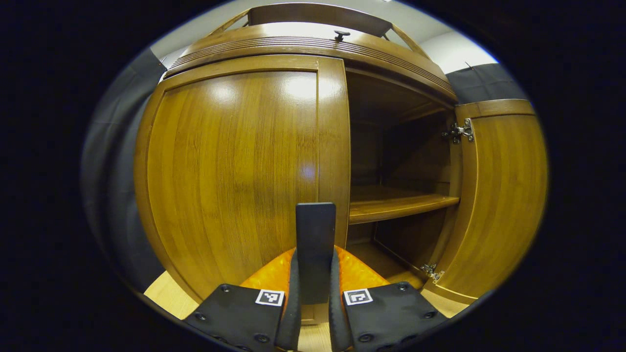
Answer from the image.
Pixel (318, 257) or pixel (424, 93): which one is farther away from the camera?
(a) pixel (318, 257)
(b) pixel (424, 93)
(b)

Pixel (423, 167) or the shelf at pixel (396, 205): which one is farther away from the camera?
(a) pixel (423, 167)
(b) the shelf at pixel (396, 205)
(a)

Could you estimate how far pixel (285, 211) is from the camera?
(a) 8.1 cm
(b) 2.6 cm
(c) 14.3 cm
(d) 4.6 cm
(c)

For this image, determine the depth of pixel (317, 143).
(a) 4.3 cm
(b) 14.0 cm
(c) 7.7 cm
(b)

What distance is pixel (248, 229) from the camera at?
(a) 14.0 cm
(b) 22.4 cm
(a)

